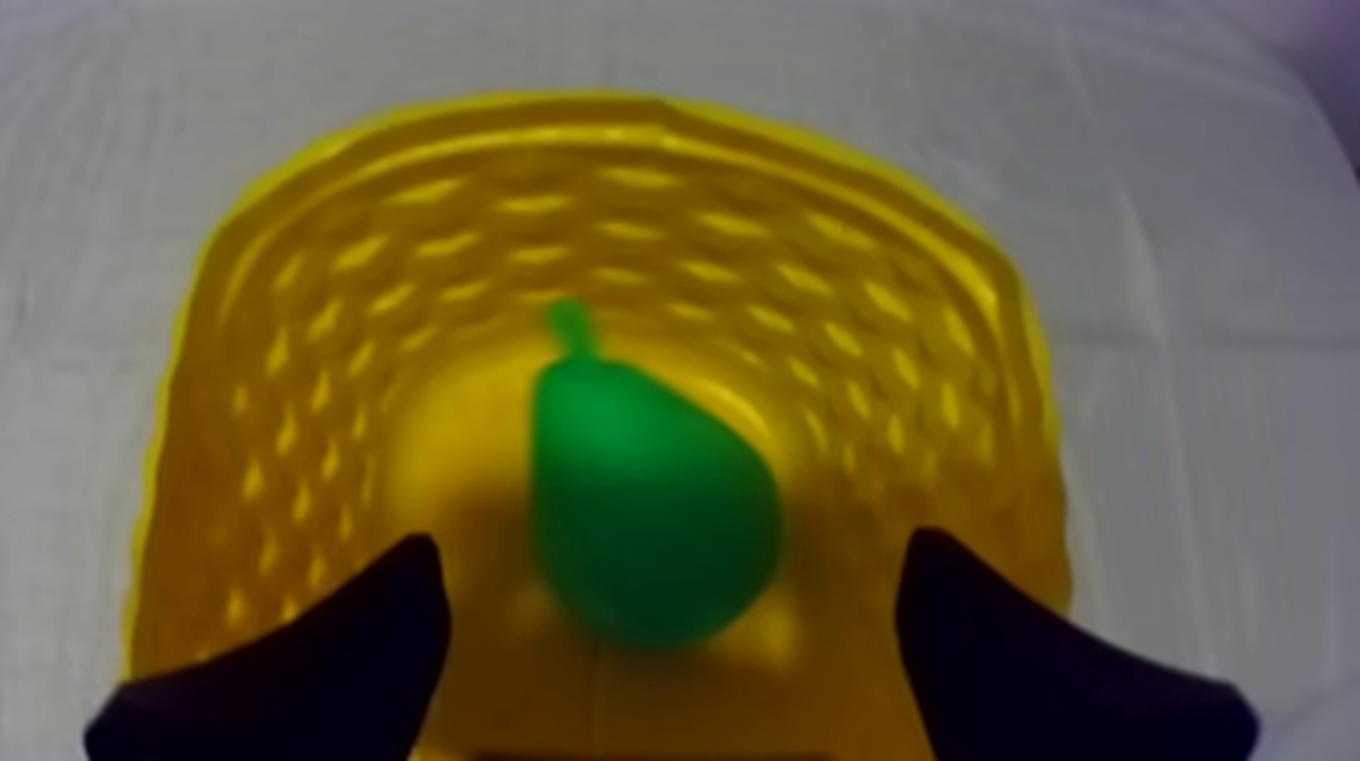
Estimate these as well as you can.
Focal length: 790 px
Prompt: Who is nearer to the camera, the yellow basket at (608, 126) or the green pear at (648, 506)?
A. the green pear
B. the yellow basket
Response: B

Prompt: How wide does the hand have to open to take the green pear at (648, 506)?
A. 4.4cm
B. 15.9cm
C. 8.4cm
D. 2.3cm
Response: C

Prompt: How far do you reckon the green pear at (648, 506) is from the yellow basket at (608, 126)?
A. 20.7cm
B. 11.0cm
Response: B

